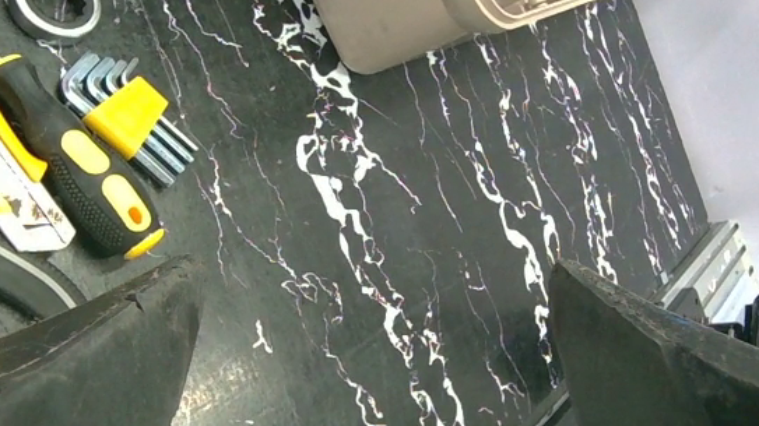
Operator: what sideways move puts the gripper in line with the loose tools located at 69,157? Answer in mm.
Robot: 110 mm left
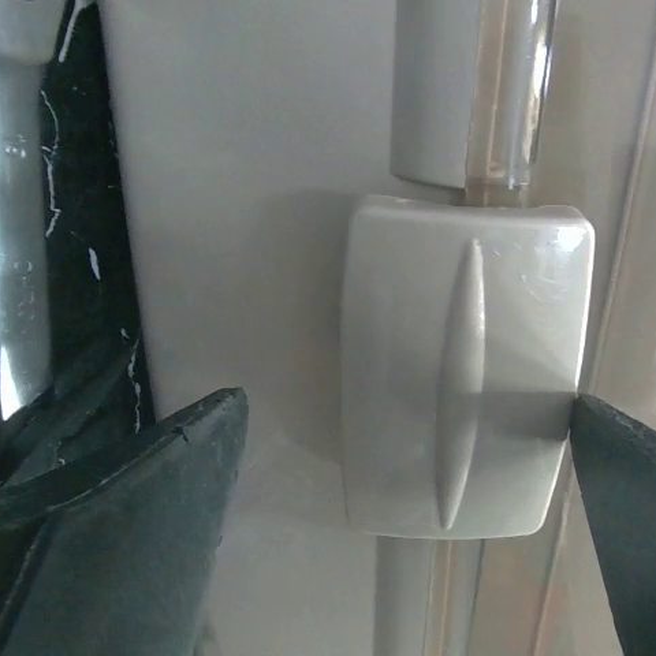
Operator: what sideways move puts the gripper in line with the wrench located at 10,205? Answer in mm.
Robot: 94 mm left
